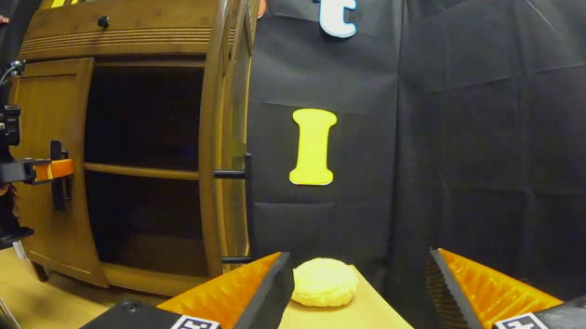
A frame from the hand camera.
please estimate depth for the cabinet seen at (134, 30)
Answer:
45.5 cm
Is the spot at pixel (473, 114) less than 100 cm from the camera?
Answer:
Yes
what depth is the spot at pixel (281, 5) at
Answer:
106.2 cm
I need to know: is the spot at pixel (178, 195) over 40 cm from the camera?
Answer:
Yes
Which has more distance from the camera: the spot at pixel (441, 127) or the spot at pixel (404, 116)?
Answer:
The spot at pixel (404, 116)
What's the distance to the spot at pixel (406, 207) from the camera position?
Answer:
109.9 cm
